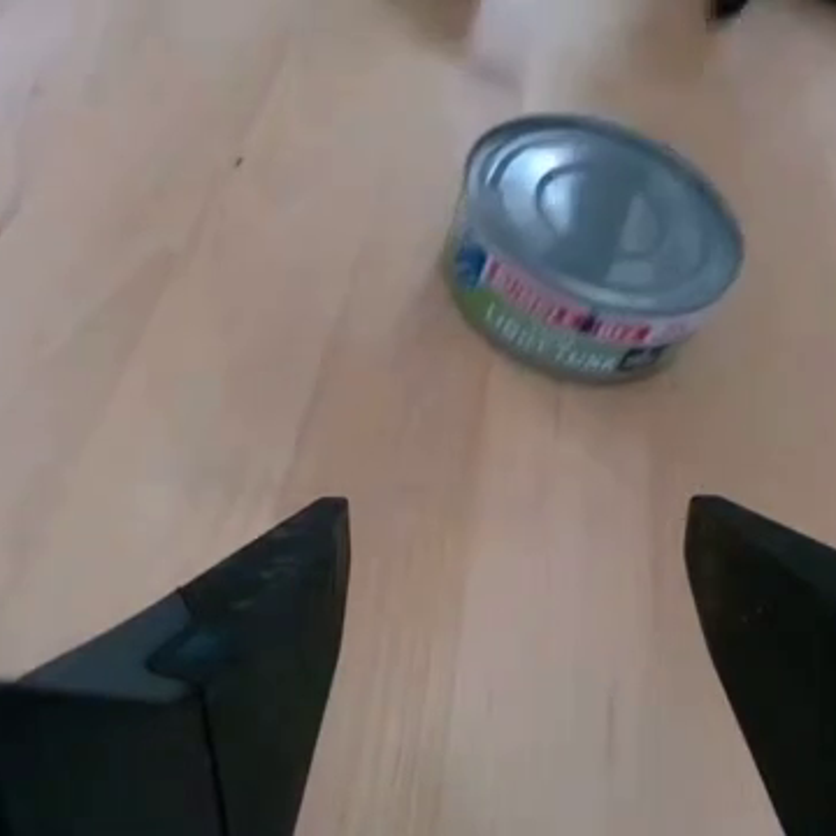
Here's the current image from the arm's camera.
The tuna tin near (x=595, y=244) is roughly 76 mm across.
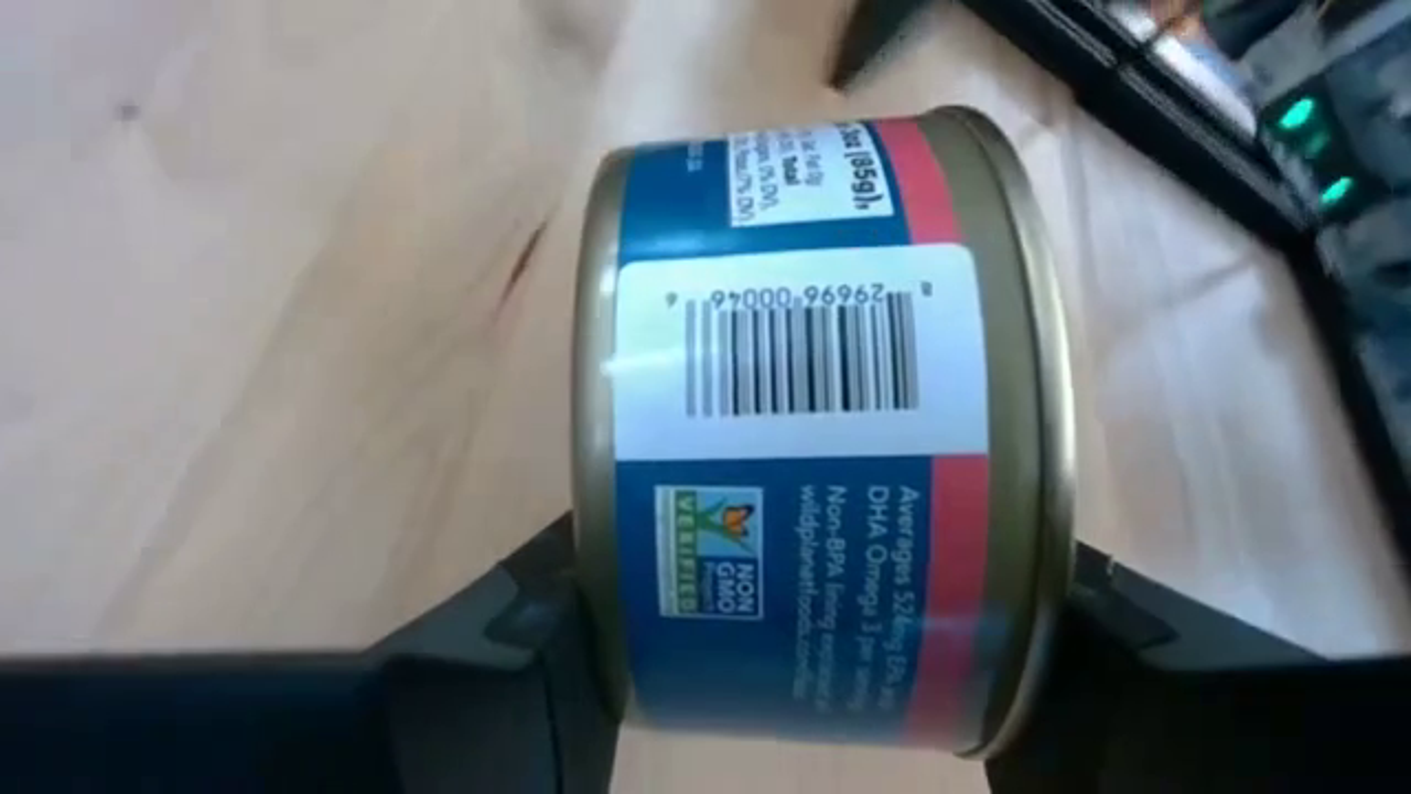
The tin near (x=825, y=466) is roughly 47 mm across.
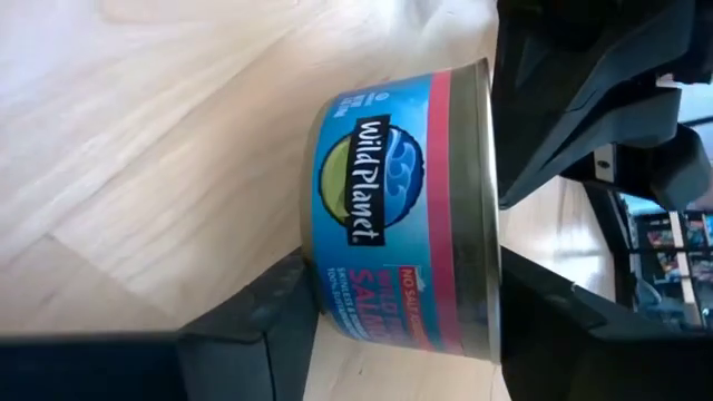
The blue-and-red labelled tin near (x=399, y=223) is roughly 44 mm across.
